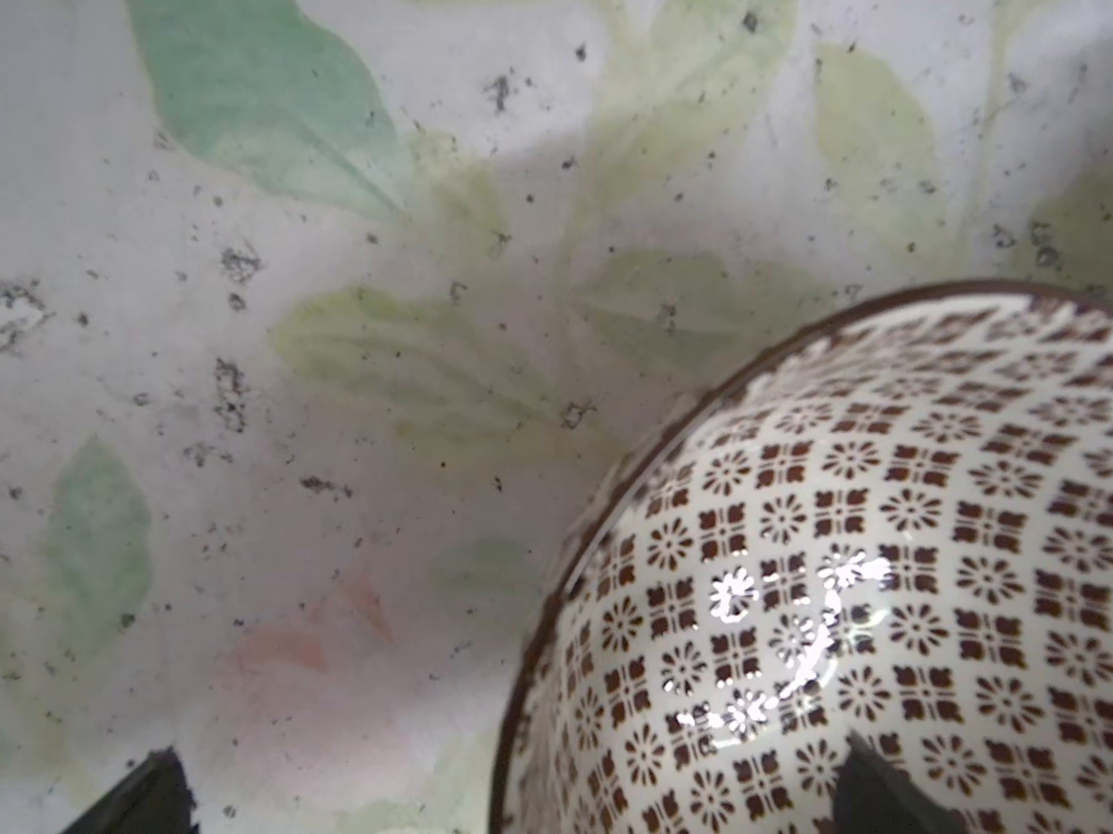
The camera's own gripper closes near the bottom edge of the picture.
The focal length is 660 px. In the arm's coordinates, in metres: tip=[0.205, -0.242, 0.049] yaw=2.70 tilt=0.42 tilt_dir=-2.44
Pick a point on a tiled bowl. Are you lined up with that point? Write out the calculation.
Tiled bowl: at (945, 543)
Where the gripper would land: (510, 798)
Offset right in the image: about 0.088 m
Offset up in the image: about 0.026 m
Image right, in the arm's axes = (cos(yaw), sin(yaw)) = (cos(2.70), sin(2.70)) = (-0.904, 0.427)
Image up, in the arm's axes = (-sin(yaw), cos(yaw)) = (-0.427, -0.904)
Move = offset right * image right + offset up * image up = 0.088 * (-0.904, 0.427) + 0.026 * (-0.427, -0.904) = (-0.091, 0.014) m
Goal = tip + move = (0.205, -0.242) + (-0.091, 0.014) = (0.114, -0.228) m
Length of the move = sqrt((-0.091)^2 + 0.014^2) = 0.092 m
Lined up (within 0.02 m)? 0.092 >= 0.02, so no
